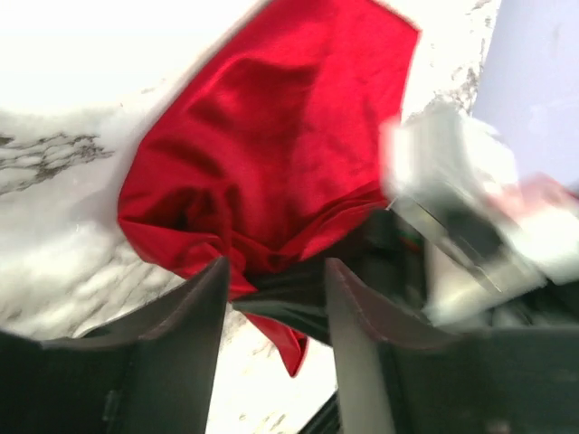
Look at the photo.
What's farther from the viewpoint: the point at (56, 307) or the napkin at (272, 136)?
It would be the napkin at (272, 136).
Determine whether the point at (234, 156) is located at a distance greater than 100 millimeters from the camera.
Yes
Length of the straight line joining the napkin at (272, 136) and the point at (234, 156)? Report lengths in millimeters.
About 34 millimeters apart.
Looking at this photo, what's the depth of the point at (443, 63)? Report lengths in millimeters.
Approximately 400 millimeters.
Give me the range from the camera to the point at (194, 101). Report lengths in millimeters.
Estimated at 170 millimeters.
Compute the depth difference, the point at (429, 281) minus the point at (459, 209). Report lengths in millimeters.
Around 50 millimeters deeper.
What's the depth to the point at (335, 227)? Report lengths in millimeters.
The camera is 277 millimeters from the point at (335, 227).
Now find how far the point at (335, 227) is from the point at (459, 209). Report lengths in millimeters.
My estimate is 175 millimeters.
